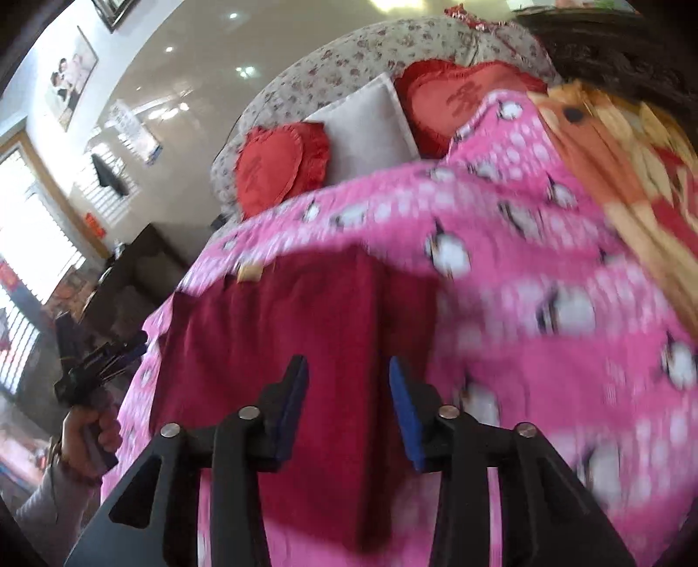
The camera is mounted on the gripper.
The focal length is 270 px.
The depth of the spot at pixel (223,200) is 97cm.
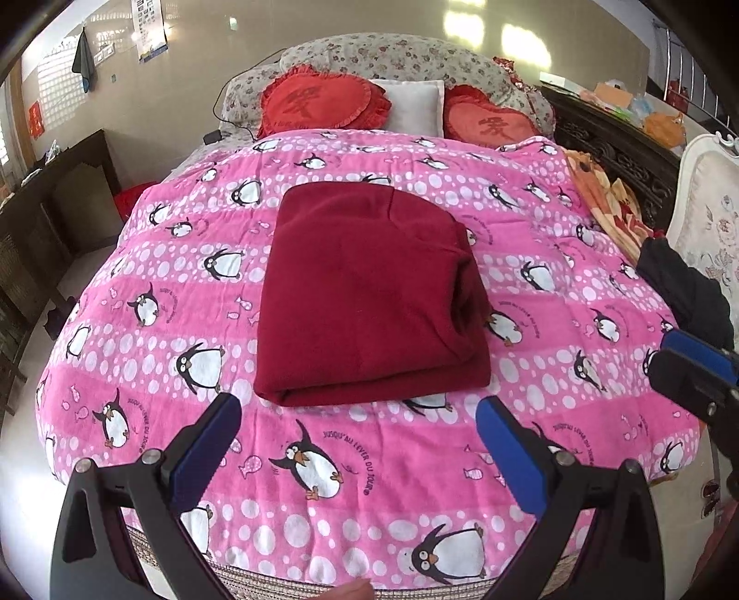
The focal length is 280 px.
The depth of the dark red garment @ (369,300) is 21cm.
